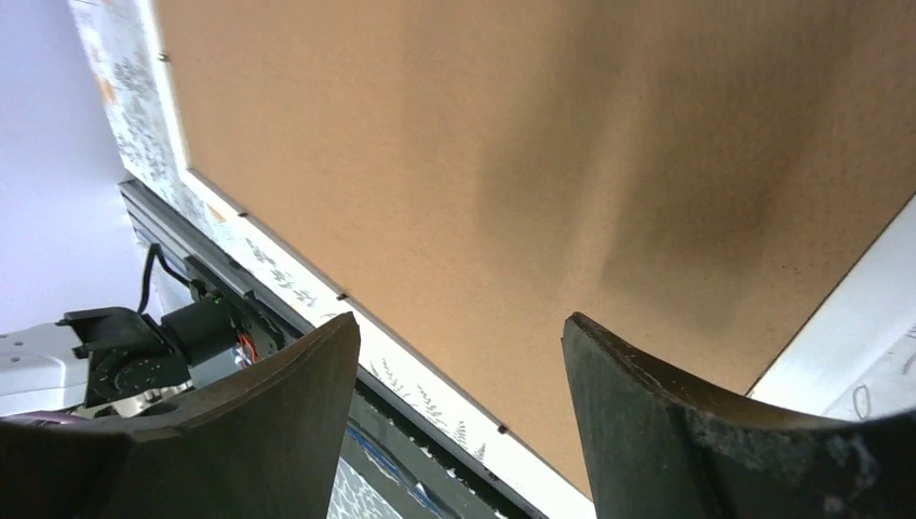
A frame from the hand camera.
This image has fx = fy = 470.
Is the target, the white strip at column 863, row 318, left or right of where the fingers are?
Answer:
Right.
